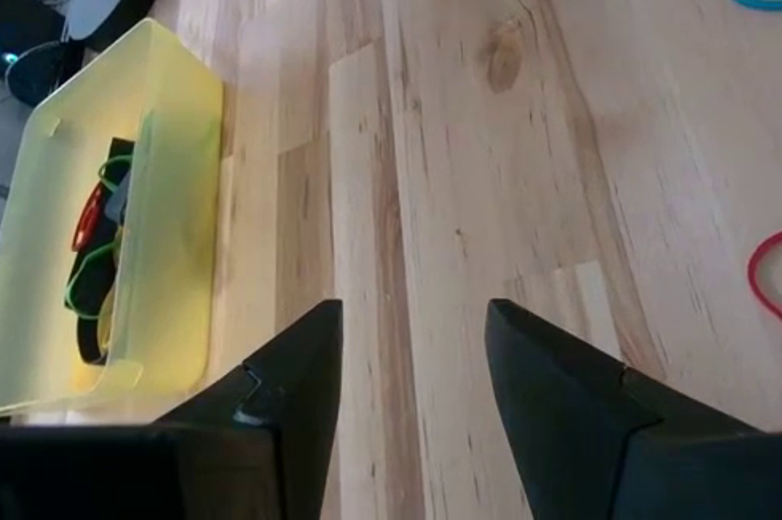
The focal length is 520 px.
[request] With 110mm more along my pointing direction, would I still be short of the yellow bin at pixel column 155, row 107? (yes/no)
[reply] Yes.
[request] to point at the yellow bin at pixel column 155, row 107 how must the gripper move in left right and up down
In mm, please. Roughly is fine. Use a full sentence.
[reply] Lining the jaws up with the yellow bin at pixel column 155, row 107 requires a translation of 154mm left and 21mm up.
